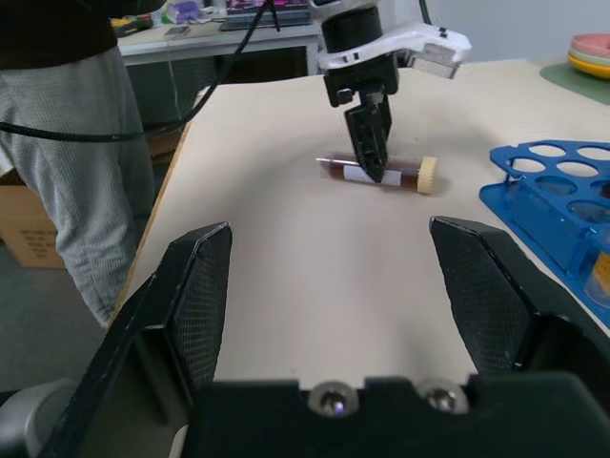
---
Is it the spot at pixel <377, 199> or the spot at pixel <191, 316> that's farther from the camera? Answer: The spot at pixel <377, 199>
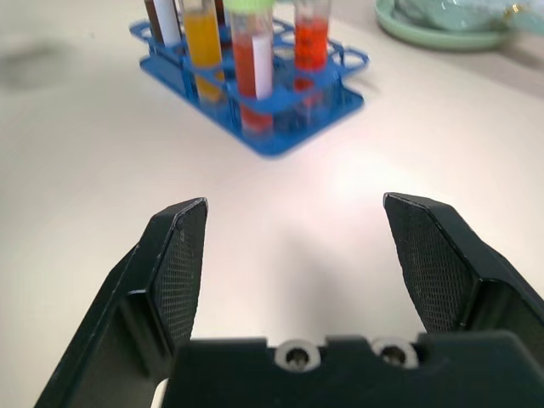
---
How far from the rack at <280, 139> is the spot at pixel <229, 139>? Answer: 0.044 m
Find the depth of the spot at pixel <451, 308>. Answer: 0.069 m
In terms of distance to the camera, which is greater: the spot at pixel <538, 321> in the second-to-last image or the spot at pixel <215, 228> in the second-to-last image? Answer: The spot at pixel <215, 228> in the second-to-last image
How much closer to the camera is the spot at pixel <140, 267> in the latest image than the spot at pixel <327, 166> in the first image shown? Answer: 0.297 m
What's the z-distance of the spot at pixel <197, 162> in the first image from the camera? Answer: 0.425 m
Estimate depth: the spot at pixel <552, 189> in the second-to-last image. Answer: 0.271 m
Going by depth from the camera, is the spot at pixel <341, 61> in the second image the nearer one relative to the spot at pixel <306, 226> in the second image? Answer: Nope
